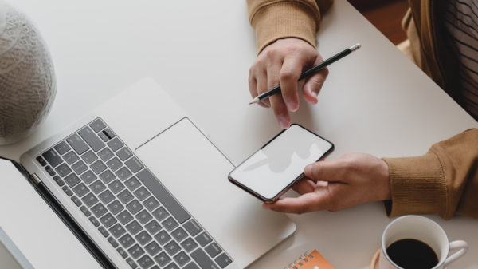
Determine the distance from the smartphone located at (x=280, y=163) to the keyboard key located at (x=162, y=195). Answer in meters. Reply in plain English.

The smartphone located at (x=280, y=163) and the keyboard key located at (x=162, y=195) are 0.170 meters apart.

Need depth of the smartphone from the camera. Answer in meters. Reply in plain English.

The depth at the smartphone is 1.173 meters.

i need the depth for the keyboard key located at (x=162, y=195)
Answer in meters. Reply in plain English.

The keyboard key located at (x=162, y=195) appears at a camera distance of 1.182 meters.

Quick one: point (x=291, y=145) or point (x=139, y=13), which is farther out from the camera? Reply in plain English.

Of point (x=139, y=13) and point (x=291, y=145), the more distant from the viewpoint is point (x=139, y=13).

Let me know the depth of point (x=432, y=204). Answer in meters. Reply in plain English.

The distance from the camera to point (x=432, y=204) is 1.168 meters.

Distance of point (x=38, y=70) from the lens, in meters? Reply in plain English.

Relative to the camera, point (x=38, y=70) sits at a depth of 1.162 meters.

